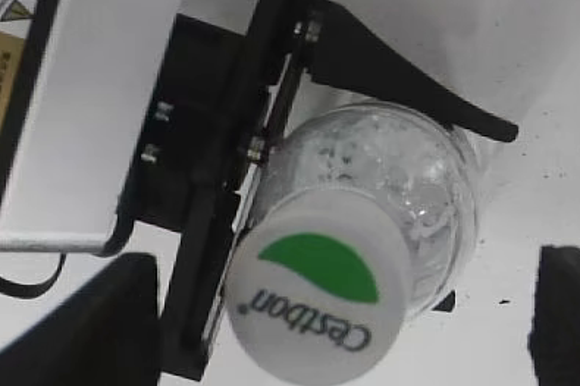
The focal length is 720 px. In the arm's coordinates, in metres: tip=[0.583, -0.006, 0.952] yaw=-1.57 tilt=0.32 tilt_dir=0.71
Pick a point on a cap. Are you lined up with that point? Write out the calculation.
Cap: at (316, 285)
Going straight down, the gripper lands at: (348, 303)
Gap right in the picture ≈ -0.005 m
Gap up in the picture ≈ 0.004 m
Picture right, in the arm's axes = (cos(yaw), sin(yaw)) = (cos(-1.57), sin(-1.57)) = (0.001, -1.000)
Picture up, in the arm's axes = (-sin(yaw), cos(yaw)) = (1.000, 0.001)
Move = gap right × picture right + gap up × picture up = -0.005 × (0.001, -1.000) + 0.004 × (1.000, 0.001) = (0.004, 0.005) m
Target = tip + move = (0.583, -0.006) + (0.004, 0.005) = (0.587, -0.001) m
Length of the move = √(0.004² + 0.005²) = 0.006 m
Lined up (within 0.02 m)? 0.006 < 0.02, so yes
